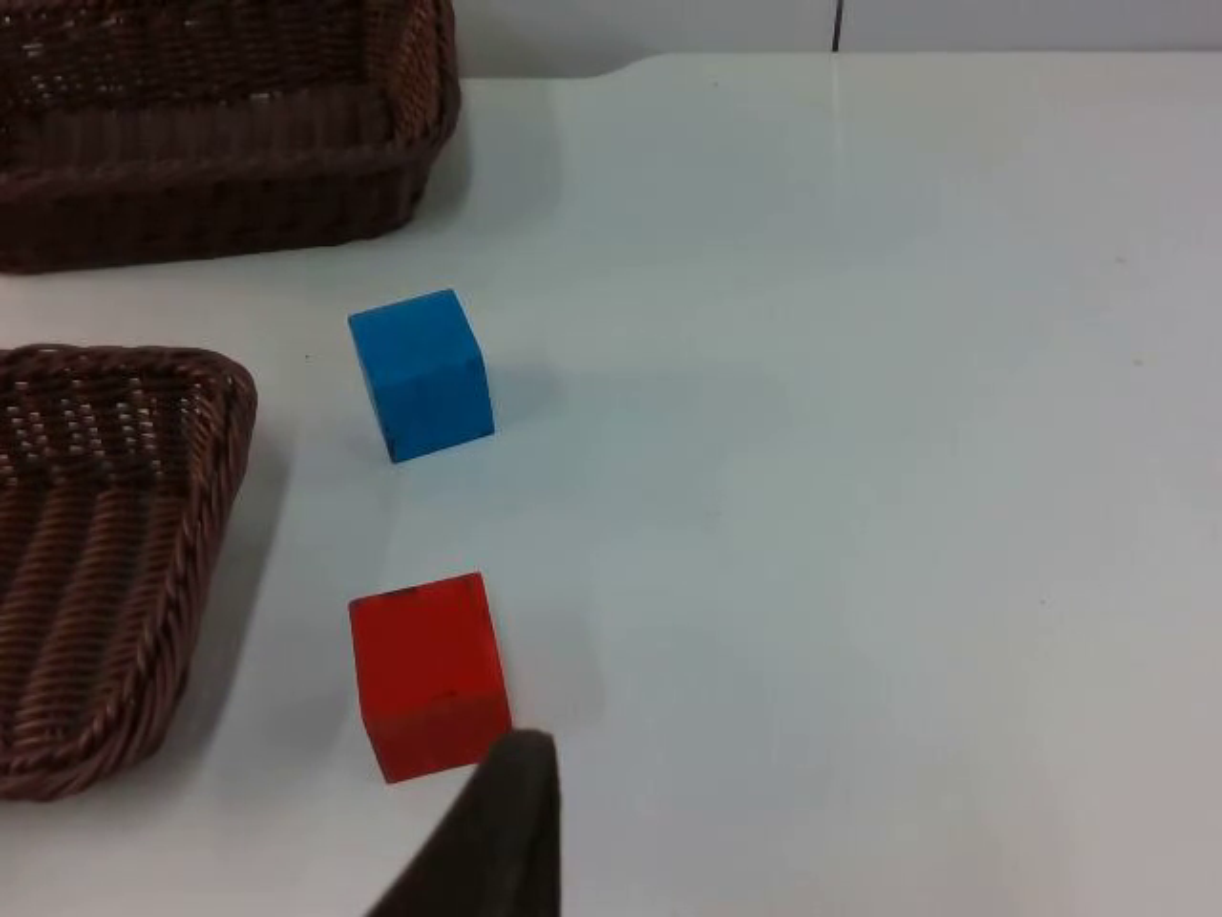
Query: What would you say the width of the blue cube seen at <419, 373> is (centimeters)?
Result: About 4.9 centimeters.
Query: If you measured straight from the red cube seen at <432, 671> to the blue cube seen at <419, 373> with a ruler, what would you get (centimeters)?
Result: The distance is about 14.3 centimeters.
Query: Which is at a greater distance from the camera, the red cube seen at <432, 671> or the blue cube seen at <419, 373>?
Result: The blue cube lies farther out.
